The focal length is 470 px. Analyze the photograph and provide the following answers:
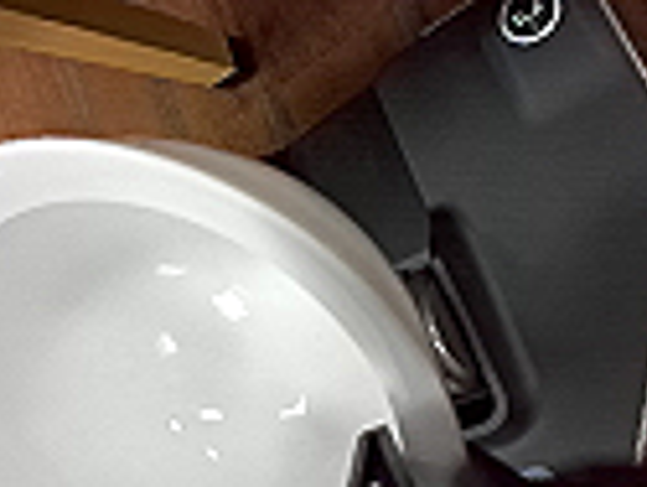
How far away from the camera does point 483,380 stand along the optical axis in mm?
446

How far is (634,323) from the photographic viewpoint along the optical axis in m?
0.39

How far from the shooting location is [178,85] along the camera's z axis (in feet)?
3.59

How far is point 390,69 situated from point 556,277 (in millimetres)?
278

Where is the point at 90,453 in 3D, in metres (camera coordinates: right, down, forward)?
(-0.082, 0.074, 0.168)

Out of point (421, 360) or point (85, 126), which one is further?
point (85, 126)

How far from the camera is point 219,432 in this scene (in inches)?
6.61

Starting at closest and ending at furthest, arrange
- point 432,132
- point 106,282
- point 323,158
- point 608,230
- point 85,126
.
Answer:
point 106,282 → point 608,230 → point 432,132 → point 323,158 → point 85,126

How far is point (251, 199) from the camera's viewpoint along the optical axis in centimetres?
11.8

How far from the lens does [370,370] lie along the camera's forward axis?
152 millimetres

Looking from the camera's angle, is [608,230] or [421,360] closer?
[421,360]

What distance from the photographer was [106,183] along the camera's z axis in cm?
12.3

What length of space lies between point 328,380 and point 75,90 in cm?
145.6

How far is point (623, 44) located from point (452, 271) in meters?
0.25

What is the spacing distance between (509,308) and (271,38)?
0.73m

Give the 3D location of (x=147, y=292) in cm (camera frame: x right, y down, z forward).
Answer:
(-5.8, 1.6, 15.8)

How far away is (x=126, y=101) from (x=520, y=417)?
45.77 inches

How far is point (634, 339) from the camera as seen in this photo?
38.9 cm

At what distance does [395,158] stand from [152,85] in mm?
828

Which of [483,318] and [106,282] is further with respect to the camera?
[483,318]

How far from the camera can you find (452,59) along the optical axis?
0.47 metres

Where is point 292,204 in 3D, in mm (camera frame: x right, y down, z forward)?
(-8, -10, 122)

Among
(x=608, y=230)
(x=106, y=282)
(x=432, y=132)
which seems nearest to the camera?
(x=106, y=282)
